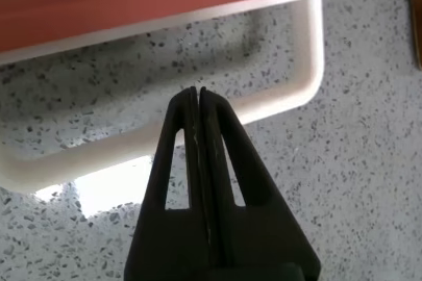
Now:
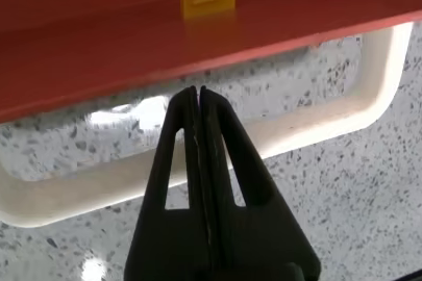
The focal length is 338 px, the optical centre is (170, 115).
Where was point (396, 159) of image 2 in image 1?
[354, 247]
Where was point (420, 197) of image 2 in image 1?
[383, 274]
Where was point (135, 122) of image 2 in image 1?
hidden
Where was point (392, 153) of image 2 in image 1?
[350, 243]
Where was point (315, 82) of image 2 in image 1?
hidden
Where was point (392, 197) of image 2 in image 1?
[359, 278]
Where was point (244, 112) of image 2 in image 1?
hidden
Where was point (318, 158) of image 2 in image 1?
hidden
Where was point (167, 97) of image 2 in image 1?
hidden
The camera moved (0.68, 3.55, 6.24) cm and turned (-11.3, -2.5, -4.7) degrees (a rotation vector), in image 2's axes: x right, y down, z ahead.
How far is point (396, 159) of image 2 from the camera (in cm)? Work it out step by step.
In image 1: (354, 247)
Lens distortion: small
With the camera's turn undone = (354, 247) rotated by (11.3, 2.5, 4.7) degrees = (353, 191)
Parallax in x = 353 - 396 = -43 px
Pixels from centre = 353 - 170 = 183 px
Depth = (focal length * move right - pixels from centre * move ahead) / parallax = (338 * 0.68 - 183 * 6.24) / (-43) = (229.84 - 1141.92) / (-43) = -912.08 / (-43) = 21.2 cm
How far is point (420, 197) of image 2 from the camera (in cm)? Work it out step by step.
In image 1: (383, 274)
Lens distortion: small
With the camera's turn undone = (383, 274) rotated by (11.3, 2.5, 4.7) degrees = (377, 218)
Parallax in x = 377 - 420 = -43 px
Pixels from centre = 377 - 170 = 207 px
Depth = (focal length * move right - pixels from centre * move ahead) / parallax = (338 * 0.68 - 207 * 6.24) / (-43) = (229.84 - 1291.68) / (-43) = -1061.84 / (-43) = 24.7 cm
